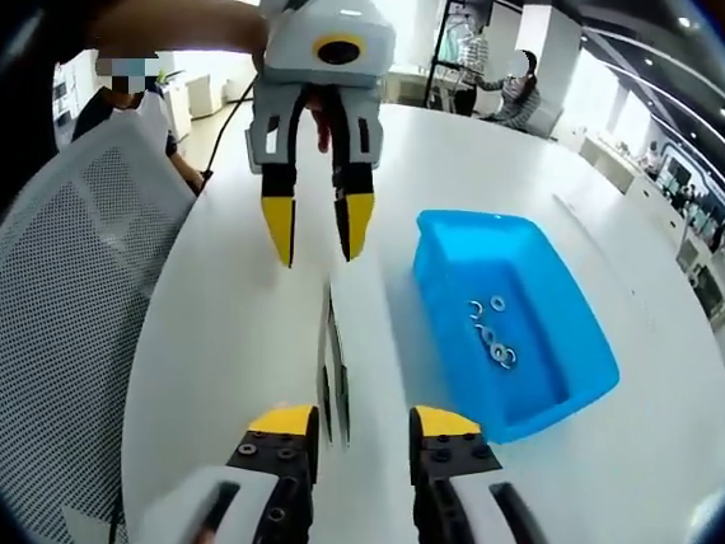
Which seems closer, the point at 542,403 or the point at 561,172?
the point at 542,403

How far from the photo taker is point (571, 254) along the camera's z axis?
0.911ft

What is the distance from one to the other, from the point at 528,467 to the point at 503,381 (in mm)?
68

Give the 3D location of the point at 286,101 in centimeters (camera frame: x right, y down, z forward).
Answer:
(-4.9, -11.2, 14.5)

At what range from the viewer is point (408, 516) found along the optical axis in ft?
0.334

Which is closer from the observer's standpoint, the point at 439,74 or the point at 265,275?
the point at 265,275

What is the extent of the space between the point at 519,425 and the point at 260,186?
1.113ft

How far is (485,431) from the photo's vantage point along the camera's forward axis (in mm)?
106

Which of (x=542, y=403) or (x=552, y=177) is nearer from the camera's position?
(x=542, y=403)

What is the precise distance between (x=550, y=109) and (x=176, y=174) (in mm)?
2497

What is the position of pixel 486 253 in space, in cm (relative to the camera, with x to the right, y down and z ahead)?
(11.5, -1.8, 23.2)

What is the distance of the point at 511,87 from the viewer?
138.6 cm

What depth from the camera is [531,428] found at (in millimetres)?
94

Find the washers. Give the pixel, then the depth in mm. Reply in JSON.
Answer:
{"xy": [499, 353], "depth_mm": 175}

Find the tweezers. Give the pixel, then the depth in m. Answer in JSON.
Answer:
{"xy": [340, 371], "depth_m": 0.163}

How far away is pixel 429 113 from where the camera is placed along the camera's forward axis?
632 millimetres

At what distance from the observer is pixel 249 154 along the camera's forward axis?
0.498ft

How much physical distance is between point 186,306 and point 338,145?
0.559 feet

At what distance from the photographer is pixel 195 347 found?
161 millimetres
